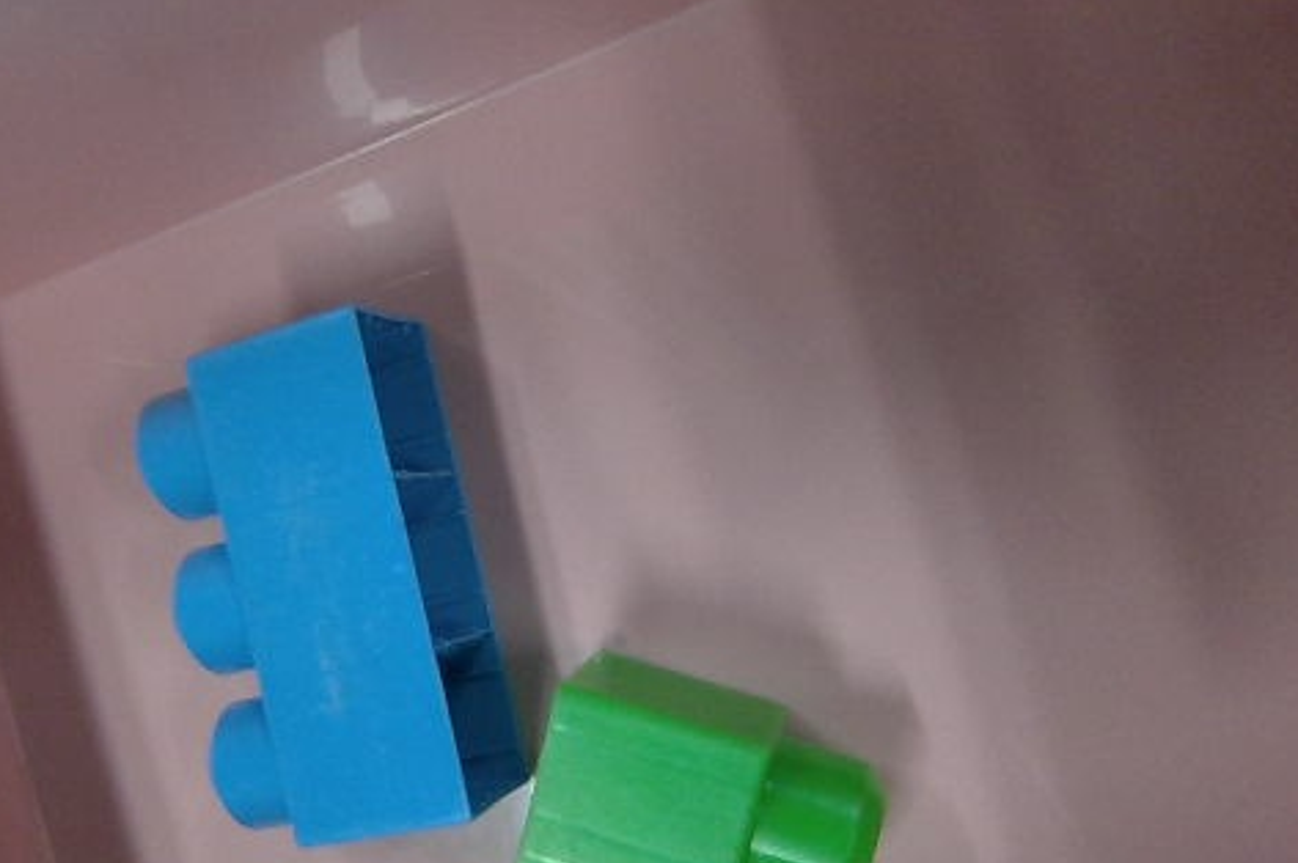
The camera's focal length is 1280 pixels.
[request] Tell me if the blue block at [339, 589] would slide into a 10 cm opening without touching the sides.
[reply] Yes
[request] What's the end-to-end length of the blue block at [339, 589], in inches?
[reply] 3.7 in
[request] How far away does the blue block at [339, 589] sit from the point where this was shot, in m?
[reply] 0.233 m
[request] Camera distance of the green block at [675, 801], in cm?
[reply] 21.7 cm
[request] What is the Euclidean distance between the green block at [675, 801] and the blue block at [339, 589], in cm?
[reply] 7.1 cm
